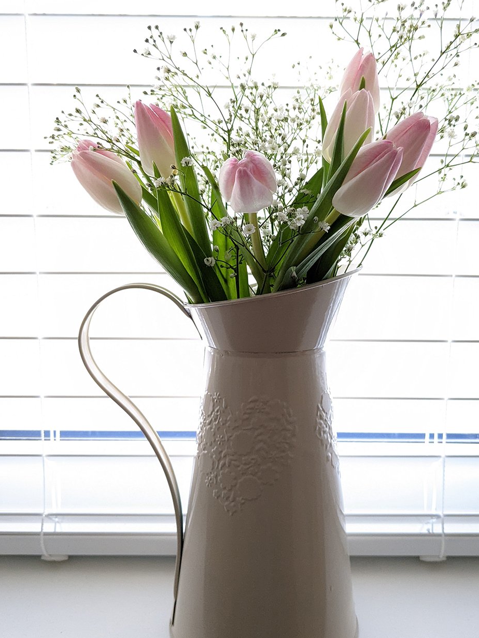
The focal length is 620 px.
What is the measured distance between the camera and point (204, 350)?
0.60 metres

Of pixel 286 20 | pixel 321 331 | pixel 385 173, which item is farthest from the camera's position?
pixel 286 20

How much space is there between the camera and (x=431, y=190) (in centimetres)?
76

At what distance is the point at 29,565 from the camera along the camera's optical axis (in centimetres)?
84

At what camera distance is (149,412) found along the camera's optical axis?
2.65 feet

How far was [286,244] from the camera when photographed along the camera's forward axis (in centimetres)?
53

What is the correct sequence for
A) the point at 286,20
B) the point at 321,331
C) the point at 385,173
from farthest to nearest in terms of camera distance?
the point at 286,20 > the point at 321,331 > the point at 385,173

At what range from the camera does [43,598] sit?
773 millimetres

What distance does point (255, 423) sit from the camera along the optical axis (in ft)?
1.81

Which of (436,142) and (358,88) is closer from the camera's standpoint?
(358,88)

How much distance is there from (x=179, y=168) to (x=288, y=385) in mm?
211

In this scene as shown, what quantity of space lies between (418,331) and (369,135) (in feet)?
1.16

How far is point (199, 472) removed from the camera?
1.95ft

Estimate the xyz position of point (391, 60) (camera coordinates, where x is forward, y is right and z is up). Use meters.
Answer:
(0.61, 0.15, 0.26)

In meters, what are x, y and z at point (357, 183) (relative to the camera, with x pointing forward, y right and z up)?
(0.45, 0.09, 0.10)

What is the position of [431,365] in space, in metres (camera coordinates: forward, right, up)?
(0.80, 0.25, -0.06)

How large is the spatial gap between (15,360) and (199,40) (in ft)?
1.49

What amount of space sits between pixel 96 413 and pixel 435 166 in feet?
1.71

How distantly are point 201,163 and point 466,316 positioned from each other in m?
0.42

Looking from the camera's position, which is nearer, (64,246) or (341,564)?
(341,564)

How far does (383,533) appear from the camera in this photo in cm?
80

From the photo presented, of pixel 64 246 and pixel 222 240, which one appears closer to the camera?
pixel 222 240

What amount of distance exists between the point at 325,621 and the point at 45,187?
0.57m
